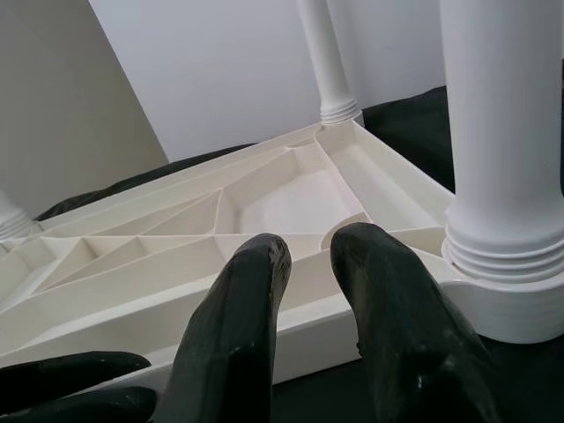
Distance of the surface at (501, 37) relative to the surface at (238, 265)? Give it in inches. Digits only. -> 4.9
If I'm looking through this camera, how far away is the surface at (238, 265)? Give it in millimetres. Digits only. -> 76
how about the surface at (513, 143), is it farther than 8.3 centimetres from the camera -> yep
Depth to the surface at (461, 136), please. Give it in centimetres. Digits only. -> 15.1
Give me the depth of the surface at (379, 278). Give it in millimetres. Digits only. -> 71
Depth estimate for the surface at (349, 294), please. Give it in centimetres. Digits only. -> 8.7
